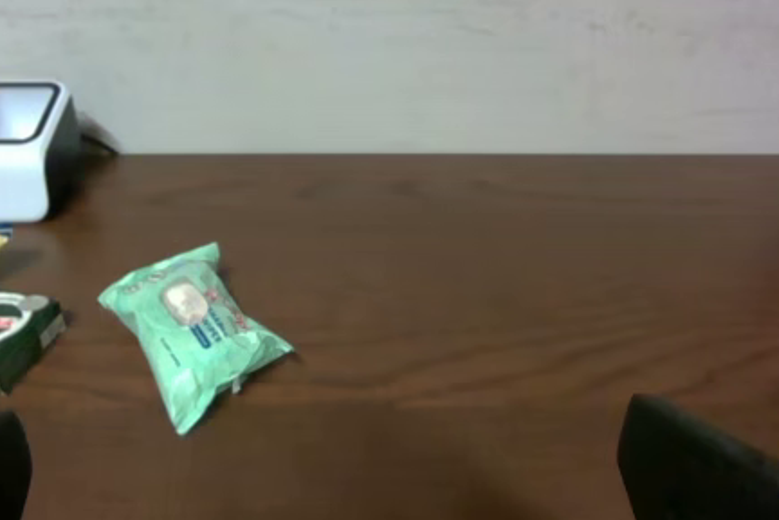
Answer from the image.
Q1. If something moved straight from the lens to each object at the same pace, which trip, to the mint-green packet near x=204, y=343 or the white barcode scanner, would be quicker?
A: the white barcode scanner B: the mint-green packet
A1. B

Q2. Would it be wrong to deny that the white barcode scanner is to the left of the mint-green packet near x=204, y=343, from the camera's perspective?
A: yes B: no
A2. A

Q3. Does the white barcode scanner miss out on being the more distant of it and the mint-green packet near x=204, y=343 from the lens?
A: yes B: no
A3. B

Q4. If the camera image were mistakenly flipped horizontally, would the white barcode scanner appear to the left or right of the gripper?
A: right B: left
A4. A

